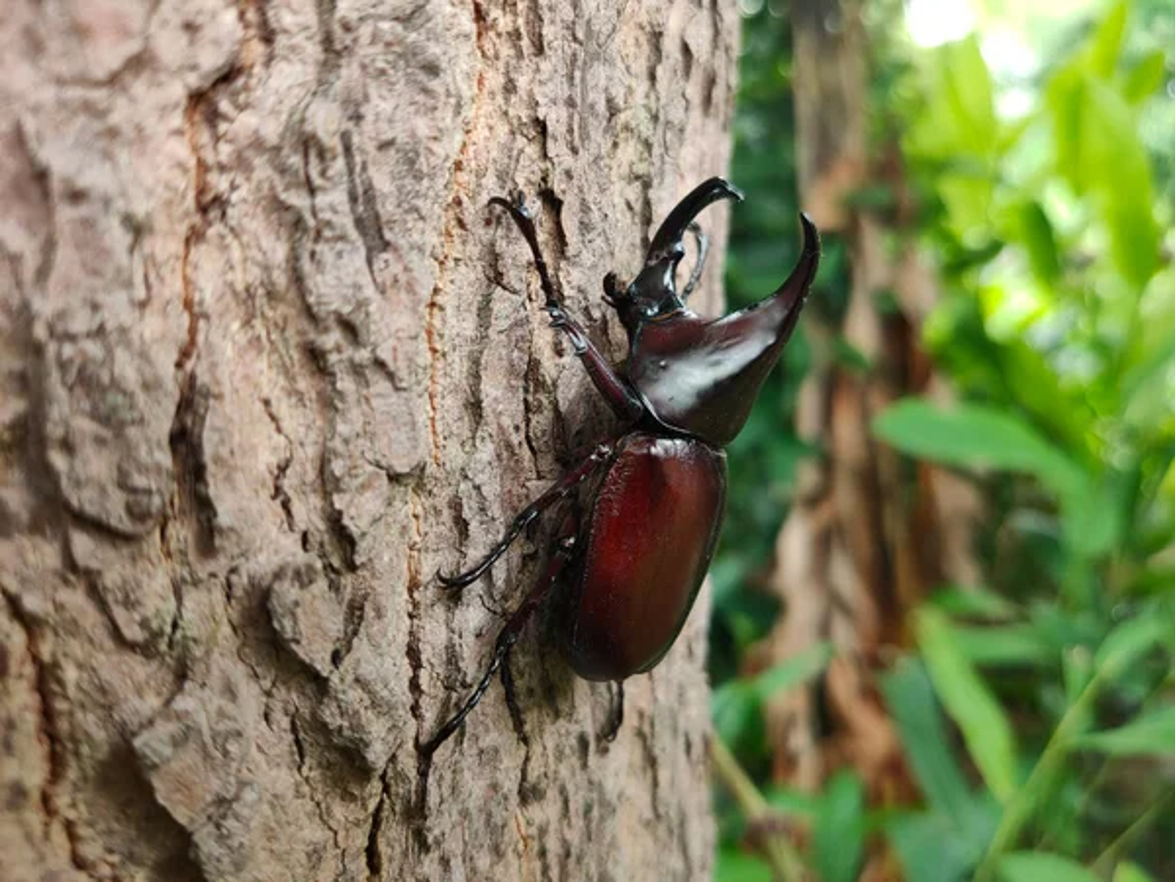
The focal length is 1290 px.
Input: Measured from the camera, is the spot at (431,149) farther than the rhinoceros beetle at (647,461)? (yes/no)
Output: No.
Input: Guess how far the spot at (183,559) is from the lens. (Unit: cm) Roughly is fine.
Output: 10 centimeters.
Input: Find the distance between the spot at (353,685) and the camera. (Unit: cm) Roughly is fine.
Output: 11 centimeters.
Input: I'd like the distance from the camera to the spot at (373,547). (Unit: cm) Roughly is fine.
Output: 11 centimeters.
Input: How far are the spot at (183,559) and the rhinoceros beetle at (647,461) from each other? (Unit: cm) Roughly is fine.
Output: 5 centimeters.
